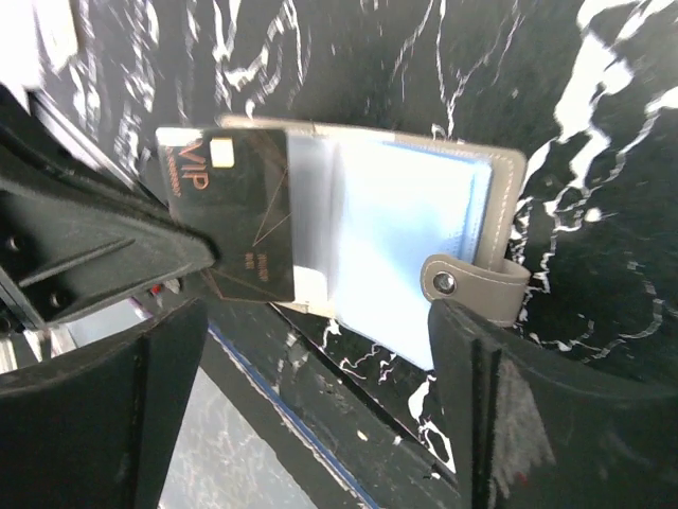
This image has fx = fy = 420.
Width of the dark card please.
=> About 5.2 centimeters.
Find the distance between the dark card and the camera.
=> About 17.6 centimeters.
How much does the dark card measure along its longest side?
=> About 7.9 centimeters.
